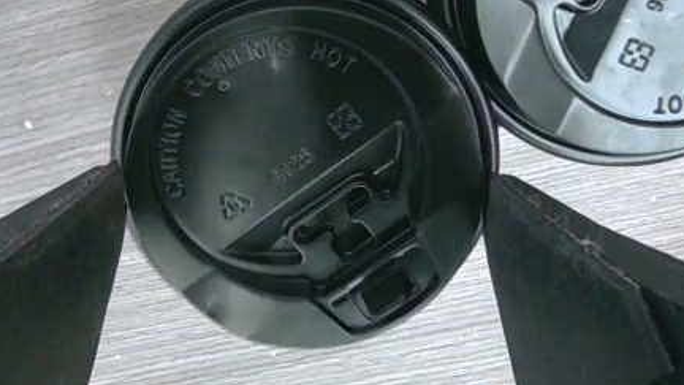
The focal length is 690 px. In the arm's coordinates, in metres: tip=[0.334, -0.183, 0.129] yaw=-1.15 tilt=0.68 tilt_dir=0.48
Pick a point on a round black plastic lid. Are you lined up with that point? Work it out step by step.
Round black plastic lid: at (306, 130)
Where the gripper would land, going straight down: (301, 186)
Gap right in the image ≈ 0.002 m
Gap up in the image ≈ 0.013 m
Image right, in the arm's axes = (cos(yaw), sin(yaw)) = (cos(-1.15), sin(-1.15)) = (0.408, -0.913)
Image up, in the arm's axes = (-sin(yaw), cos(yaw)) = (0.913, 0.408)
Move = gap right × image right + gap up × image up = 0.002 × (0.408, -0.913) + 0.013 × (0.913, 0.408) = (0.013, 0.003) m
Goal = tip + move = (0.334, -0.183) + (0.013, 0.003) = (0.347, -0.180) m
Length of the move = √(0.013² + 0.003²) = 0.013 m
Lined up (within 0.02 m)? 0.013 < 0.02, so yes
